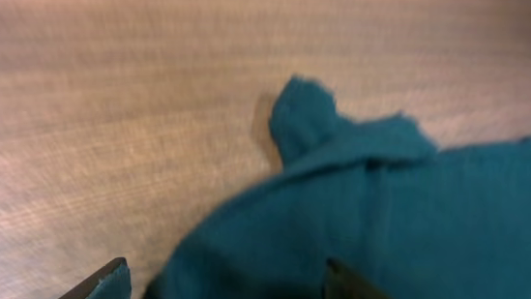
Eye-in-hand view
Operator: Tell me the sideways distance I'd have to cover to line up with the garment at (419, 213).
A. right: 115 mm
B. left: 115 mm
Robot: A
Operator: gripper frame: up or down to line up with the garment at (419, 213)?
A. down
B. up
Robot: A
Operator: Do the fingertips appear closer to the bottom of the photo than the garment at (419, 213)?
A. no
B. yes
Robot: B
